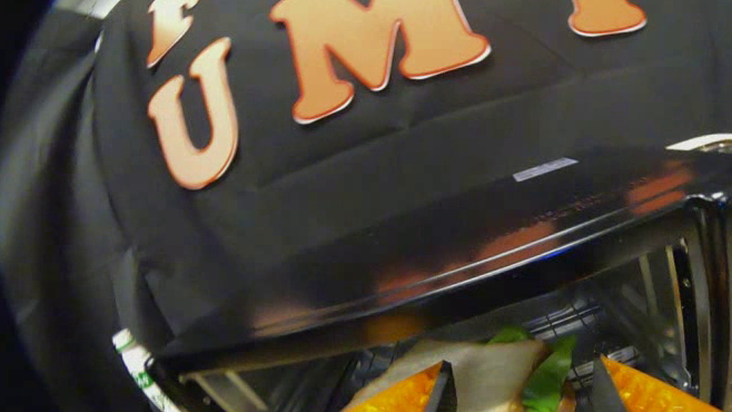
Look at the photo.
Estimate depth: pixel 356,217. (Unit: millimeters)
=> Pixel 356,217 sits about 583 mm away.
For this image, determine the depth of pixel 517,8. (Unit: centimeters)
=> The camera is 45.7 cm from pixel 517,8.
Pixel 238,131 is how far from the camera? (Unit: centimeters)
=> It's roughly 62.6 cm from the lens.
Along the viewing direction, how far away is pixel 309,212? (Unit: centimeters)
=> Estimated at 60.7 cm.
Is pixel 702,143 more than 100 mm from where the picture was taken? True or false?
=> true
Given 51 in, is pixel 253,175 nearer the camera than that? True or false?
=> true
